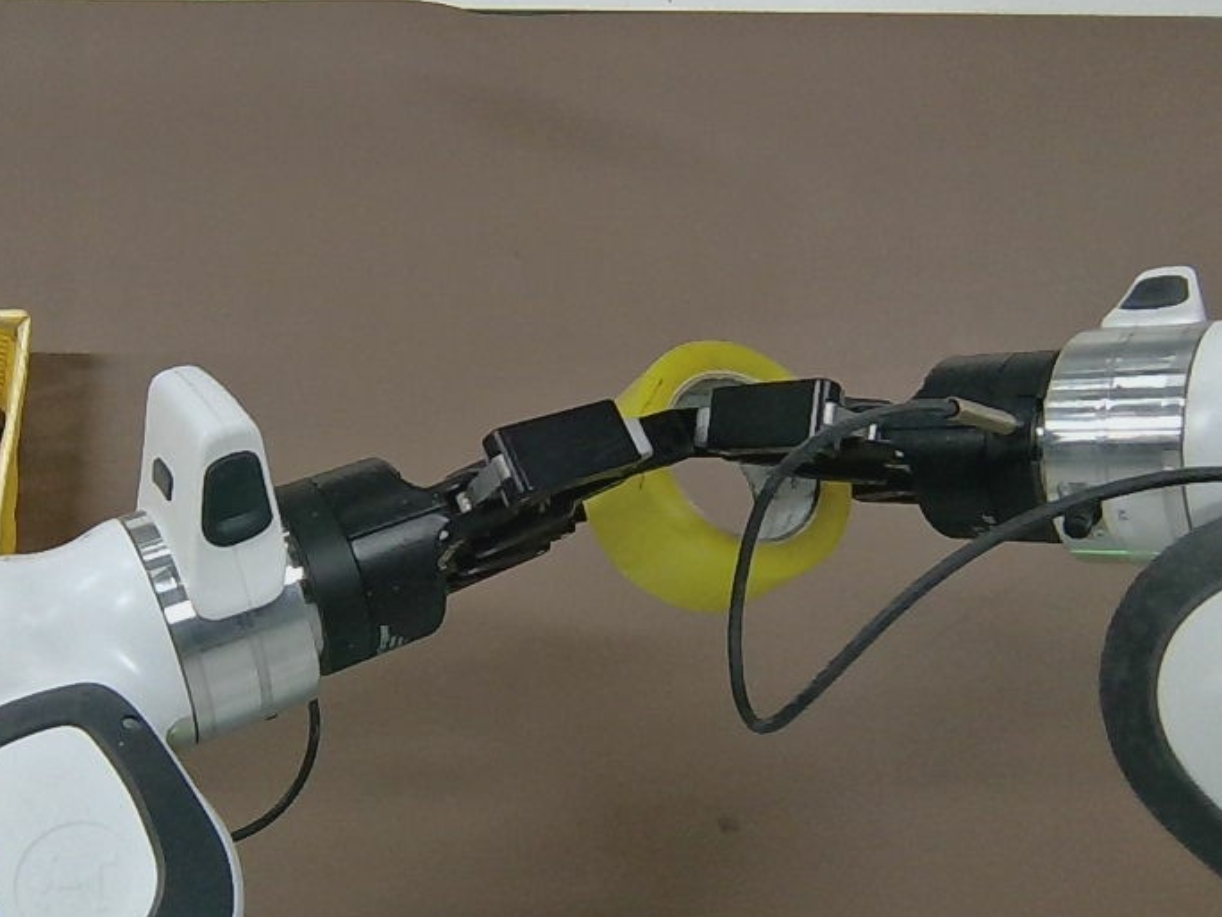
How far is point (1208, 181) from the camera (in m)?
0.921
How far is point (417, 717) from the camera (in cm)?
85.6
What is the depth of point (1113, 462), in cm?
42.5
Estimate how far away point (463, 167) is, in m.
0.917
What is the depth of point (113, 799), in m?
0.368
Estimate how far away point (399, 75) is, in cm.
92.2
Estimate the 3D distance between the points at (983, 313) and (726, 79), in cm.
25.9
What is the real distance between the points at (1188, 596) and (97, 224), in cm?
78.4
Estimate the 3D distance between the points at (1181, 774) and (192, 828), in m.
0.282
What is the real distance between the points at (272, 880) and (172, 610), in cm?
48.8
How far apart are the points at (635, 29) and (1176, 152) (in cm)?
42.0
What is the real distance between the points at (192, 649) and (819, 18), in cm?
74.0
